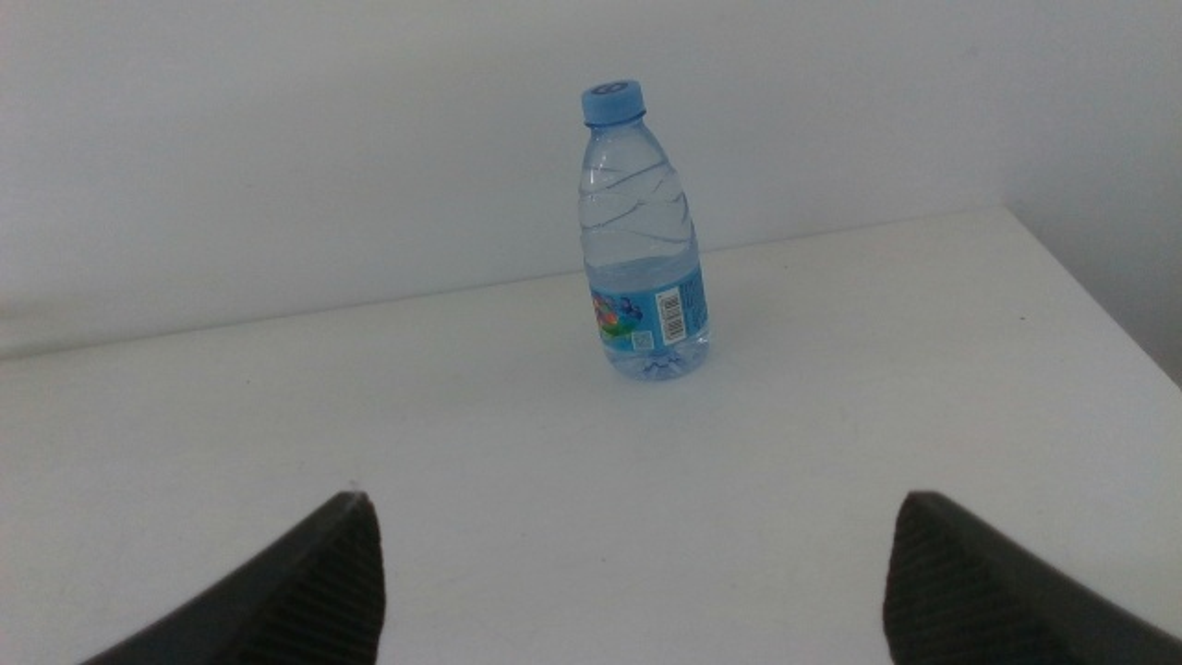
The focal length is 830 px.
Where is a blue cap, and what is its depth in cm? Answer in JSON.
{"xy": [614, 100], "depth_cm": 42.7}
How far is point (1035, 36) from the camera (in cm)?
55.0
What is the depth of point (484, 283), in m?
0.665
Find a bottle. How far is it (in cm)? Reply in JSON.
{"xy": [634, 209], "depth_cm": 44.8}
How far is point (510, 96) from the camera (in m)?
0.589
